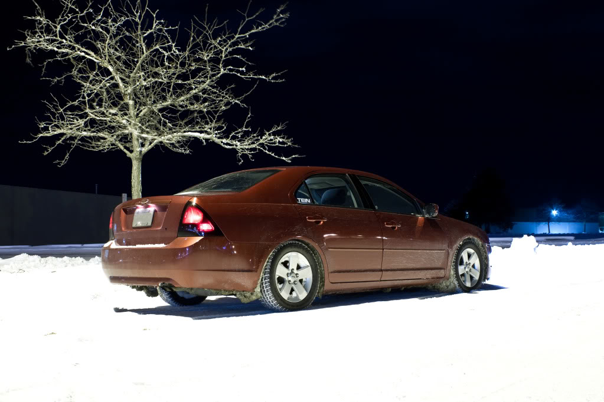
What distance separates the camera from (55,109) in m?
14.8

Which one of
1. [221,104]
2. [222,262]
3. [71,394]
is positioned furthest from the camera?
[221,104]

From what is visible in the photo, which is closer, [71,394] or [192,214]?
[71,394]

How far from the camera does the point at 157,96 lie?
15062 mm

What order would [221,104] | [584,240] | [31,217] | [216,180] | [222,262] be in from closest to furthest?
[222,262] < [216,180] < [221,104] < [31,217] < [584,240]

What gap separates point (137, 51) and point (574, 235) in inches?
1922

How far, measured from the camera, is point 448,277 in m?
8.71

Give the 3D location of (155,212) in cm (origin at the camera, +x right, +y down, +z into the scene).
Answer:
(-151, 12, 676)

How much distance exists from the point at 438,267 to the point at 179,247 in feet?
12.1

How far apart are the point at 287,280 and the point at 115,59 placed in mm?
10063

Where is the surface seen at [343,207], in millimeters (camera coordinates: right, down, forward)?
(486, 72, 7590)

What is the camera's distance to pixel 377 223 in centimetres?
780

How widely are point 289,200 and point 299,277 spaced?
84 cm

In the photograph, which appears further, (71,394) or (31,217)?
(31,217)

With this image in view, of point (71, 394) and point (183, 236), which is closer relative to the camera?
point (71, 394)

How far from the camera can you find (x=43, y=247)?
2764cm

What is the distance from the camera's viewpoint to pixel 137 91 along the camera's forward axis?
15.0 metres

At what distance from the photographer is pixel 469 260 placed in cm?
910

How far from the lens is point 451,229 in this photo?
28.8ft

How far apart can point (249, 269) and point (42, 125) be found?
9.99 meters

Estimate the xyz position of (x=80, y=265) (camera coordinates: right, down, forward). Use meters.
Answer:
(-4.56, 1.33, 13.42)

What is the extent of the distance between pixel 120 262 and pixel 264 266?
161cm

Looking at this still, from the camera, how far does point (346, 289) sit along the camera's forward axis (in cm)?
742
